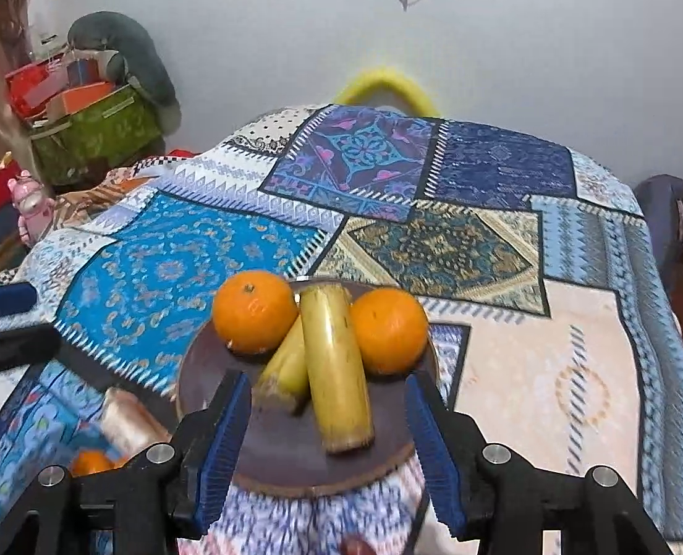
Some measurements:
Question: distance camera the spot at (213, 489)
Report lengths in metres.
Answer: 0.069 metres

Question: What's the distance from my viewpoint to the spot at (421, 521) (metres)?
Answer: 0.205 metres

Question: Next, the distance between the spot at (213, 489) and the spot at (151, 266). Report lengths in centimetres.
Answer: 36.2 centimetres

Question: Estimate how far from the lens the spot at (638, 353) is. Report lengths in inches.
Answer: 10.8 inches

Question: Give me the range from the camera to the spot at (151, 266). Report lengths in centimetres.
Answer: 37.9 centimetres

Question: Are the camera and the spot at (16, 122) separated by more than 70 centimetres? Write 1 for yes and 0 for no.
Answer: 1

